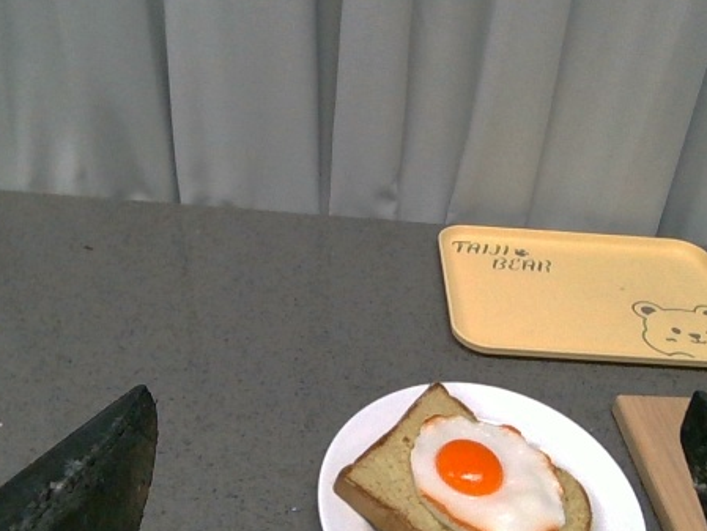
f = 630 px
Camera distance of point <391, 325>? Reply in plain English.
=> Around 583 mm.
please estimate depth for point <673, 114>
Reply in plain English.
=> Somewhere near 666 mm.
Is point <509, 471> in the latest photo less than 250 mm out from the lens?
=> no
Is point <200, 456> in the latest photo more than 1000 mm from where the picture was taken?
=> no
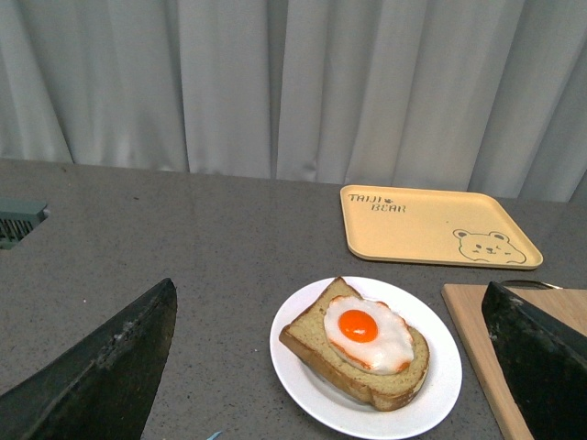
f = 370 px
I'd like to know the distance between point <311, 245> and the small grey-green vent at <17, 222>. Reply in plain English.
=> It's about 498 mm.
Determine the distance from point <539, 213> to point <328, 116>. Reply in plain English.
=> Just about 456 mm.
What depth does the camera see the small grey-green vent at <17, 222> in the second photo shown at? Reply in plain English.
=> 615 mm.
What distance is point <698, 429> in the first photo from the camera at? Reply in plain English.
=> Close to 93 mm.
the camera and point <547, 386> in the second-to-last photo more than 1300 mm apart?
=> no
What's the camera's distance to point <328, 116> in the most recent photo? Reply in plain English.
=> The camera is 679 mm from point <328, 116> in the most recent photo.
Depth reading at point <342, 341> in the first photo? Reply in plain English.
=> Its depth is about 556 mm.
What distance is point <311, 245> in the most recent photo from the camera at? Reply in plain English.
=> 579 mm, roughly.
